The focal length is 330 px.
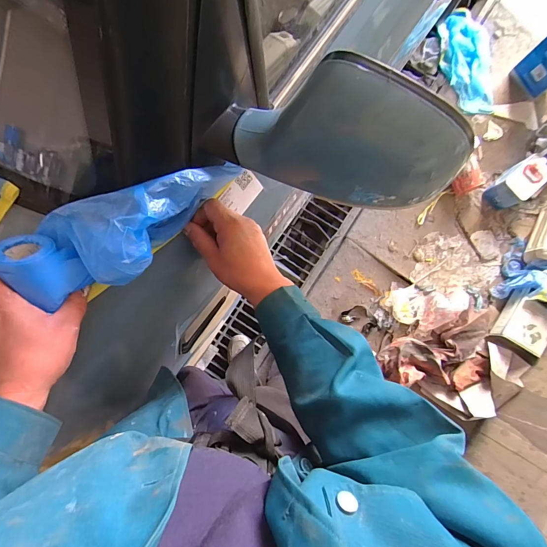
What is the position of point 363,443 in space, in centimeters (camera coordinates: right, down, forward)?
(9.0, 17.0, 31.7)

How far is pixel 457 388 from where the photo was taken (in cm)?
128.3

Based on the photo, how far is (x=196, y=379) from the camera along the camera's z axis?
45.8 centimetres

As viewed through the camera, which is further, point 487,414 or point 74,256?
point 487,414

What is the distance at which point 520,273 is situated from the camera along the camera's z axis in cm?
137.3

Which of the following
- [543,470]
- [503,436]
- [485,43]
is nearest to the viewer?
[543,470]

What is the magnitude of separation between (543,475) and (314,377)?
1137mm

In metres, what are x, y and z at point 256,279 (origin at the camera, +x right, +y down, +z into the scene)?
(-0.022, 0.009, 0.403)

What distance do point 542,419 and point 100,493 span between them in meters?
1.435

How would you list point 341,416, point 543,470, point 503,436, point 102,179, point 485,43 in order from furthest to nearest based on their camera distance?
1. point 485,43
2. point 503,436
3. point 543,470
4. point 102,179
5. point 341,416

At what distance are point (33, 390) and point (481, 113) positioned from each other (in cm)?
185.7

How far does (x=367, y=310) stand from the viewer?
139.8 cm

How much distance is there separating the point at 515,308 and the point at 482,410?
430mm

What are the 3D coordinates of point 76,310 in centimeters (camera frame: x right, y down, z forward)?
(-23.9, 4.6, 38.5)

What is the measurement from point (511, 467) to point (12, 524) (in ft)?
4.732

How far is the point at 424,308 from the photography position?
1.395m

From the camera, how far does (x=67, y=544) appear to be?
0.523 ft

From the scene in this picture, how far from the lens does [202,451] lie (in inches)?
10.52

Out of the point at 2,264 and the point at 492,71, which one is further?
the point at 492,71

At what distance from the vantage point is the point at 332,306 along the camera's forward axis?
4.568 feet

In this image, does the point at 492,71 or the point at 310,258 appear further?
the point at 492,71

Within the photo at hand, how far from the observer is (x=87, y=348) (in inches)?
18.13

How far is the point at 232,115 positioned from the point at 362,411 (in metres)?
0.346
